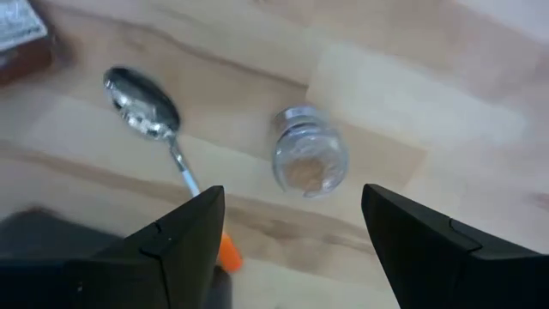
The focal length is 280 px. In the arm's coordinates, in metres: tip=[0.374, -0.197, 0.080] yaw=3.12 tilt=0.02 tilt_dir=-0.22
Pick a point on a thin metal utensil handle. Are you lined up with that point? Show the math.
Thin metal utensil handle: pixel (176, 153)
Spot straight below the gripper: (293, 155)
Error right in the image ≈ -0.079 m
Error up in the image ≈ -0.013 m
Image right, in the arm's axes = (cos(yaw), sin(yaw)) = (cos(3.12), sin(3.12)) = (-1.000, 0.022)
Image up, in the arm's axes = (-sin(yaw), cos(yaw)) = (-0.022, -1.000)
Move = error right × image right + error up × image up = -0.079 × (-1.000, 0.022) + (-0.013) × (-0.022, -1.000) = (0.079, 0.011) m
New position = tip + move = (0.374, -0.197) + (0.079, 0.011) = (0.453, -0.186) m
Distance to move = √(0.079² + 0.011²) = 0.080 m
Lined up (within 0.02 m)? 0.080 ≥ 0.02, so no
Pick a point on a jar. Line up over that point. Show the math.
Jar: pixel (311, 154)
Spot straight below the gripper: (293, 155)
Error right in the image ≈ 0.010 m
Error up in the image ≈ 0.001 m
Image right, in the arm's axes = (cos(yaw), sin(yaw)) = (cos(3.12), sin(3.12)) = (-1.000, 0.022)
Image up, in the arm's axes = (-sin(yaw), cos(yaw)) = (-0.022, -1.000)
Move = error right × image right + error up × image up = 0.010 × (-1.000, 0.022) + 0.001 × (-0.022, -1.000) = (-0.010, -0.001) m
New position = tip + move = (0.374, -0.197) + (-0.010, -0.001) = (0.364, -0.198) m
Distance to move = √((-0.010)² + (-0.001)²) = 0.010 m
Lined up to begin with (within 0.02 m)? 0.010 < 0.02, so yes
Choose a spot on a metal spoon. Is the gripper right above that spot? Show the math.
Metal spoon: pixel (146, 107)
Spot straight below the gripper: (293, 155)
Error right in the image ≈ -0.086 m
Error up in the image ≈ 0.023 m
Image right, in the arm's axes = (cos(yaw), sin(yaw)) = (cos(3.12), sin(3.12)) = (-1.000, 0.022)
Image up, in the arm's axes = (-sin(yaw), cos(yaw)) = (-0.022, -1.000)
Move = error right × image right + error up × image up = -0.086 × (-1.000, 0.022) + 0.023 × (-0.022, -1.000) = (0.085, -0.025) m
New position = tip + move = (0.374, -0.197) + (0.085, -0.025) = (0.459, -0.222) m
Distance to move = √(0.085² + (-0.025)²) = 0.089 m
Lined up (within 0.02 m)? 0.089 ≥ 0.02, so no
